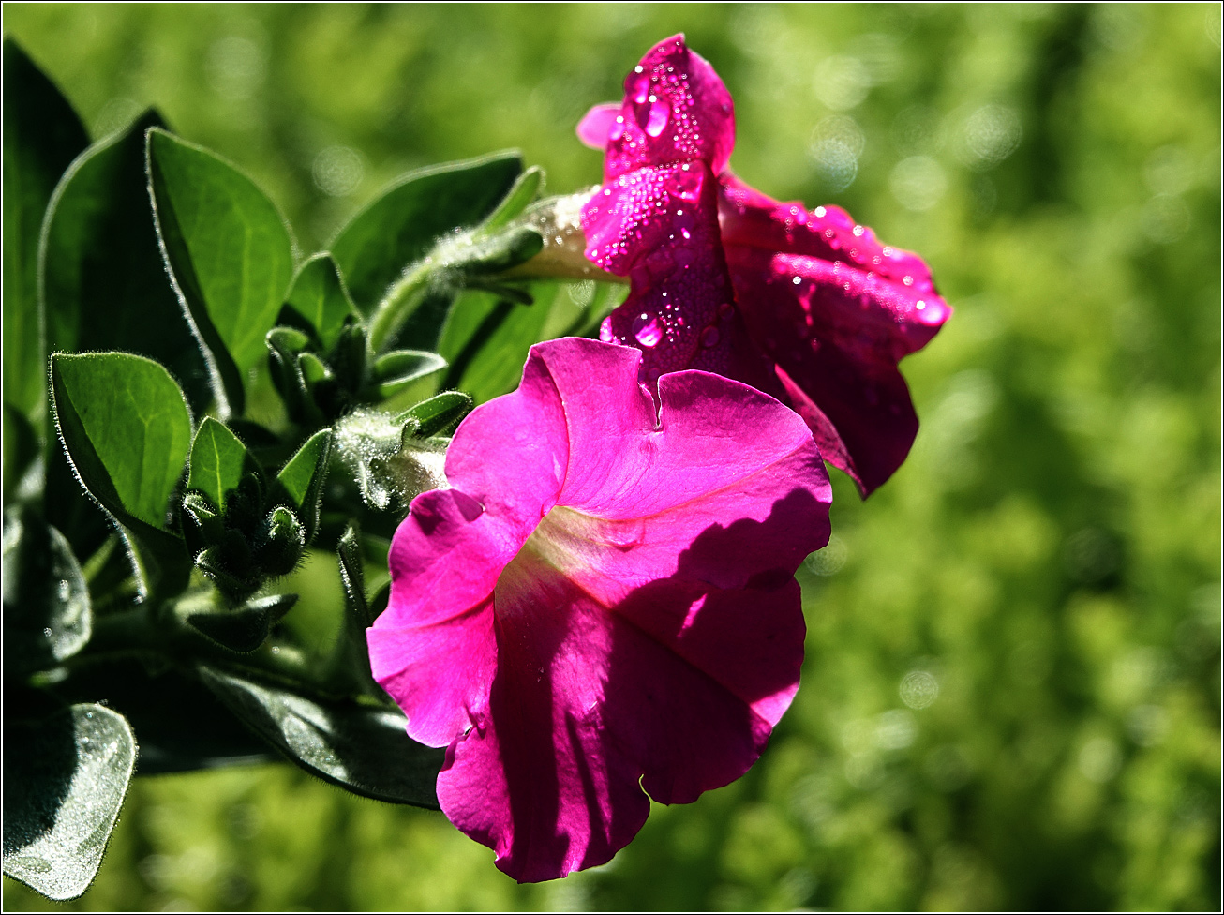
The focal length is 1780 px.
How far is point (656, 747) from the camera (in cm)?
19.9
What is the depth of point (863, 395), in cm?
21.9
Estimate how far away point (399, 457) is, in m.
0.205
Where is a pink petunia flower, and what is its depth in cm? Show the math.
Pixel: (600, 599)
Endpoints: (497, 863), (699, 371)
Size in pixels = √((699 - 497)² + (863 - 371)²) = 532 px
Physical size ≈ 5.9 cm
Depth = focal length × physical size / size in pixels = 1780 × 5.9 / 532 = 19.7 cm
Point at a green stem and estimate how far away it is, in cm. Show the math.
Pixel: (398, 305)
Endpoints: (370, 350), (427, 259)
Size in pixels = √((427 - 370)² + (350 - 259)²) = 107 px
Physical size ≈ 1.4 cm
Depth = focal length × physical size / size in pixels = 1780 × 1.4 / 107 = 23.3 cm
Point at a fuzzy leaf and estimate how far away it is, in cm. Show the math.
Pixel: (112, 263)
Endpoints: (86, 151), (196, 408)
Size in pixels = √((196 - 86)² + (408 - 151)²) = 280 px
Physical size ≈ 4.1 cm
Depth = focal length × physical size / size in pixels = 1780 × 4.1 / 280 = 26.1 cm
